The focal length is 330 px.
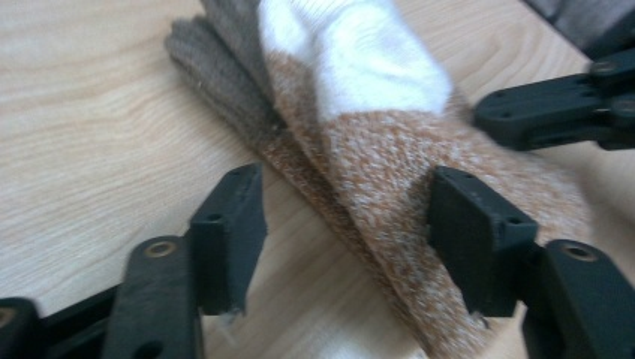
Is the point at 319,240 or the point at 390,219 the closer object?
the point at 390,219

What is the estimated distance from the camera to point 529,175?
0.11 metres

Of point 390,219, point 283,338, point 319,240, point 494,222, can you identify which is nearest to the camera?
point 494,222

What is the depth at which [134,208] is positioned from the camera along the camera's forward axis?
0.12m

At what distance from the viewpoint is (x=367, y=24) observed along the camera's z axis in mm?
123

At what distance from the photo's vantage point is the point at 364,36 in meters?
0.12

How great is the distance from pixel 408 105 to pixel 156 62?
4.79 inches

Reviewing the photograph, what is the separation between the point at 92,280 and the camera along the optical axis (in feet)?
0.35

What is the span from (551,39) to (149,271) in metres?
0.37

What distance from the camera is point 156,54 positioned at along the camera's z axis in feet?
0.51

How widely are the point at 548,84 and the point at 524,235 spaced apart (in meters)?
0.10

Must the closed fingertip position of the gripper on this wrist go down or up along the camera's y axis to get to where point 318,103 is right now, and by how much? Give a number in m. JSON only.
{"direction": "up", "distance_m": 0.031}

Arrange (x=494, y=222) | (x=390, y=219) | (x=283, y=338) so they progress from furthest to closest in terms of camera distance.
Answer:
(x=283, y=338), (x=390, y=219), (x=494, y=222)

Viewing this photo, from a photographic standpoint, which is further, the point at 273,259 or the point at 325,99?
the point at 273,259

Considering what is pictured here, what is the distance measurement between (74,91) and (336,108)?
0.11 metres

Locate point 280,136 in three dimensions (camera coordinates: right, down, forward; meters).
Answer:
(-0.015, -0.017, 0.132)

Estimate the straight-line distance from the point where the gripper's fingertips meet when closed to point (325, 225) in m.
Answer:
0.03

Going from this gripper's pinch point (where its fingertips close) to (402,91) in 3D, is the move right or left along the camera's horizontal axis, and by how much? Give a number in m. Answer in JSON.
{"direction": "right", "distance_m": 0.021}

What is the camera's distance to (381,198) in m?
0.09

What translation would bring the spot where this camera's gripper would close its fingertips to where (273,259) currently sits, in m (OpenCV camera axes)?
(-0.027, 0.024, 0.014)

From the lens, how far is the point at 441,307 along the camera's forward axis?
10.2 cm

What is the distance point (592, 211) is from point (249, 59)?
0.722ft

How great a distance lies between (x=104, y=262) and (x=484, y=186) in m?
0.12

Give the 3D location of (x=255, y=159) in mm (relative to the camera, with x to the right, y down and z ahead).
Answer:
(-28, -9, 146)

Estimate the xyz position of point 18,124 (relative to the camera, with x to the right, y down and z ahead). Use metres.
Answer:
(-0.113, -0.021, 0.122)

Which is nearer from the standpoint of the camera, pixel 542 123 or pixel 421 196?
pixel 421 196

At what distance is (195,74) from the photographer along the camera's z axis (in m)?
0.13
